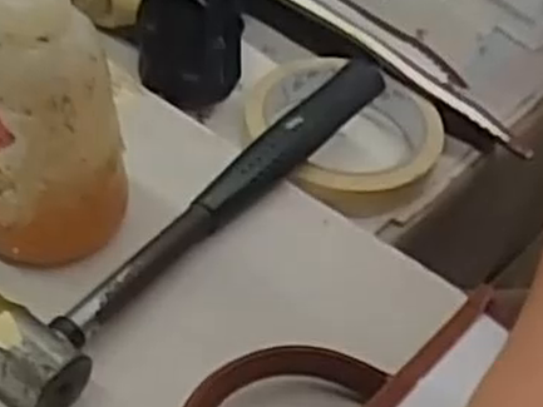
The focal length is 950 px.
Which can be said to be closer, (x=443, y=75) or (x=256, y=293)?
(x=256, y=293)

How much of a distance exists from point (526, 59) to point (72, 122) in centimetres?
29.9

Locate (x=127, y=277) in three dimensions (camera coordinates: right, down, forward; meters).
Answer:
(-0.056, 0.029, 0.369)

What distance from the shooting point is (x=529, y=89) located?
0.536 metres

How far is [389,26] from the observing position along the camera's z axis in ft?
1.820

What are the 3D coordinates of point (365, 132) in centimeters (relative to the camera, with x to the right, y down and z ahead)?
(4.7, -3.6, 48.8)

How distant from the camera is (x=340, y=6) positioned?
1.817 feet

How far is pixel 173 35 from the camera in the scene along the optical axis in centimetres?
51.5

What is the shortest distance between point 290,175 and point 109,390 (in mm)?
136

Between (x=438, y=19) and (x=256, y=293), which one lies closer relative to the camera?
(x=256, y=293)

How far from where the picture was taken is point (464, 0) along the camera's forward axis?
1.831ft

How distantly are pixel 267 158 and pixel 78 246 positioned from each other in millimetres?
93

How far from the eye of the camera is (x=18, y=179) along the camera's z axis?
1.153 feet

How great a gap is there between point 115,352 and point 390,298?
0.114 m

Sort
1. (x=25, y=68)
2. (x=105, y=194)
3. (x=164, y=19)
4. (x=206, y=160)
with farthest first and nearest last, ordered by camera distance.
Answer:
(x=164, y=19)
(x=206, y=160)
(x=105, y=194)
(x=25, y=68)

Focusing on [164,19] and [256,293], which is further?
[164,19]

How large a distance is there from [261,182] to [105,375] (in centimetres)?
11.3

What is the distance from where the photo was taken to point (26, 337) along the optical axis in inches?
13.20

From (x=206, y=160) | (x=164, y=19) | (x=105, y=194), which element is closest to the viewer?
(x=105, y=194)

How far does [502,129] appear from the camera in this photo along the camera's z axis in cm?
50.5

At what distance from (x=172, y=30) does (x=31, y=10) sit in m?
0.203

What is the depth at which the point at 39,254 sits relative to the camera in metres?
0.381

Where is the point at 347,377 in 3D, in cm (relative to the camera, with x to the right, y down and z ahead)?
(2.8, 6.5, 35.4)
